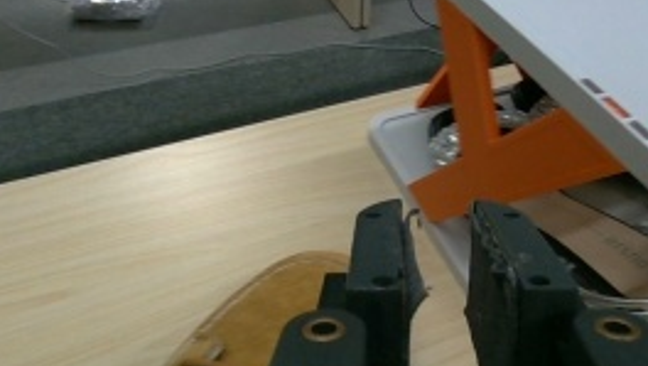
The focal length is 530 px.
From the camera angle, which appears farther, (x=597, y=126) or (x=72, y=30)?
(x=72, y=30)

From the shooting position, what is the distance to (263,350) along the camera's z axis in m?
0.22

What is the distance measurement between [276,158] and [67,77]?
4.646 feet

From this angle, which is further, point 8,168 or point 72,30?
point 72,30

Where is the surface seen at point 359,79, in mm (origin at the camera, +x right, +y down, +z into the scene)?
(111, -306, 1604)

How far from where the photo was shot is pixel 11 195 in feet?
1.30

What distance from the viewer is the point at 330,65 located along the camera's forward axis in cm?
165.7

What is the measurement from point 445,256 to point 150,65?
150.2 cm

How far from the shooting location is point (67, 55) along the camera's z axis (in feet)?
5.61

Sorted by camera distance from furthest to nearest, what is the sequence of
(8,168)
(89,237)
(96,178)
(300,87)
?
(300,87), (8,168), (96,178), (89,237)

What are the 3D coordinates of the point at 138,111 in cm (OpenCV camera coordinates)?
(-48.8, -18.8, 151.4)

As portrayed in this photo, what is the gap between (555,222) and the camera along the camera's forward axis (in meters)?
0.30

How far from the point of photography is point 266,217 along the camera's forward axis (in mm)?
378

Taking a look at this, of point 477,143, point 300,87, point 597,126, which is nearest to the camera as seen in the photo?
point 597,126

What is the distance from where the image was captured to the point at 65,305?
33.3cm

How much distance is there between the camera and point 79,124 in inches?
58.35

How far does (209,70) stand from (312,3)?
1.675ft

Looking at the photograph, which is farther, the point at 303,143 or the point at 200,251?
the point at 303,143

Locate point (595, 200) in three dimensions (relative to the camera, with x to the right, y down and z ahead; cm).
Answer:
(17.7, 1.1, 32.7)

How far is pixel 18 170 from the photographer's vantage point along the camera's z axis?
1.37m

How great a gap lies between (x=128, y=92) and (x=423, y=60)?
86.9 cm

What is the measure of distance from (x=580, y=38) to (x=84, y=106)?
1516 millimetres

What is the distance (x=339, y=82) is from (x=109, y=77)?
2.154ft
